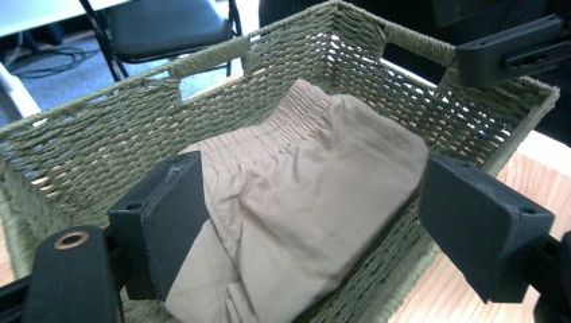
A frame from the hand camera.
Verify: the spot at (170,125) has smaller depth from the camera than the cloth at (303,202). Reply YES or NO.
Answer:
NO
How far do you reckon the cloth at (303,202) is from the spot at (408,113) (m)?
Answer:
roughly 0.200 meters
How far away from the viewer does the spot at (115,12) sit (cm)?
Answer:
Approximately 98.8 centimeters.
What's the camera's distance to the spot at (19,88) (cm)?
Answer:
The spot at (19,88) sits about 134.9 centimeters away.
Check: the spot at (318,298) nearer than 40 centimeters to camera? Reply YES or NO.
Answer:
YES
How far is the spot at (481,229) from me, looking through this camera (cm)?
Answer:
Estimated at 7.2 centimeters.
